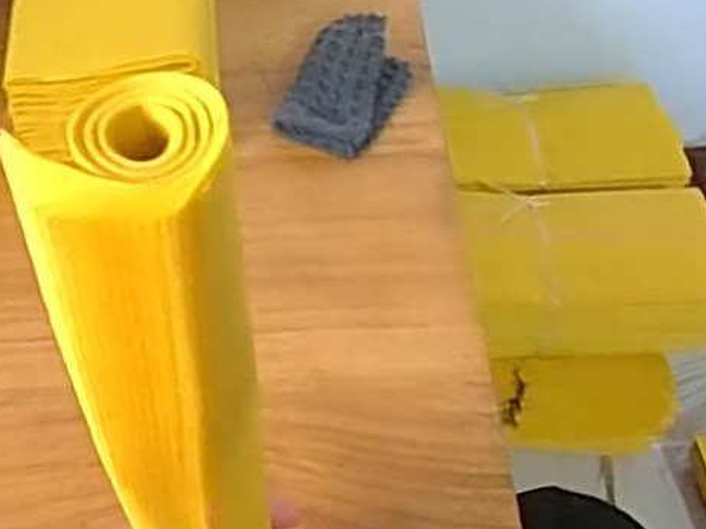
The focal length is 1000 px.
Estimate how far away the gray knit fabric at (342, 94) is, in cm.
68.2
